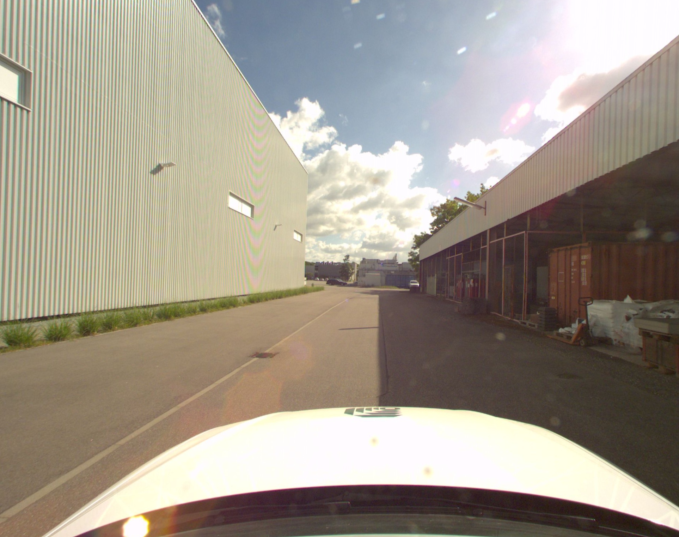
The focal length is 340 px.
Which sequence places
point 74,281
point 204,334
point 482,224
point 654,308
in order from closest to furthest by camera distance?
1. point 654,308
2. point 204,334
3. point 74,281
4. point 482,224

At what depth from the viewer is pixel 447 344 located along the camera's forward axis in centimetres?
785

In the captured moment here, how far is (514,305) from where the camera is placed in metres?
12.2

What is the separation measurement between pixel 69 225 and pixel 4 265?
213 cm

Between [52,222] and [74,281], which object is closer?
[52,222]

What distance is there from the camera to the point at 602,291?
874 centimetres

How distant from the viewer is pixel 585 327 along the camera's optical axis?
743 cm

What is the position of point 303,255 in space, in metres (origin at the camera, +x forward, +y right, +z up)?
(42.20, -4.26, 1.48)

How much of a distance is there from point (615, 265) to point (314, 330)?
876cm

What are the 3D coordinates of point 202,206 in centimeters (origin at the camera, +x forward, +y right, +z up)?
(1868, -707, 316)

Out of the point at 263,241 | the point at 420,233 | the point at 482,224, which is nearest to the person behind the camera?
the point at 482,224

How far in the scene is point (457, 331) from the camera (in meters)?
9.77

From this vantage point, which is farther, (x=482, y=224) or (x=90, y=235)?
(x=482, y=224)

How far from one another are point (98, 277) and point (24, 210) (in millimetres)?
2989

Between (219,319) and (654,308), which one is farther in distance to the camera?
(219,319)

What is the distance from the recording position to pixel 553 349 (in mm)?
7130

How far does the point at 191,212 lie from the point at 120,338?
10259mm

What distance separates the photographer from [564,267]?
10103 mm

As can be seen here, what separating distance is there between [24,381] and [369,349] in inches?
225

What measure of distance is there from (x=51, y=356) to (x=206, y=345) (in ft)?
8.63

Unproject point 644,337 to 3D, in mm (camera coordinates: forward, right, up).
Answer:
(5579, 5416, -1205)

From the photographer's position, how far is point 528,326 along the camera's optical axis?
10613mm

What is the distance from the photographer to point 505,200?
13.1 meters
